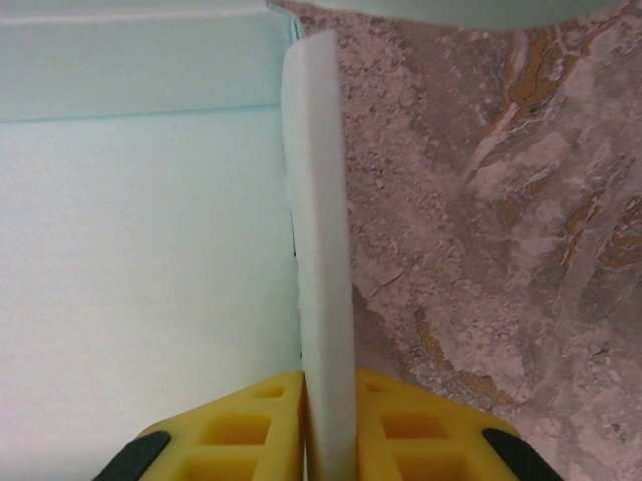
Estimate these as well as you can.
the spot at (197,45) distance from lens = 9.3cm
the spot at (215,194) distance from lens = 10.1cm
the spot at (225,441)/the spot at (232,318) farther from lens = the spot at (232,318)
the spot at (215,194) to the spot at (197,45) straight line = 3.6cm
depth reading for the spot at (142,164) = 10.0cm
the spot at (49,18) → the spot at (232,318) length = 8.4cm
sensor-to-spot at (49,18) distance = 9.1cm
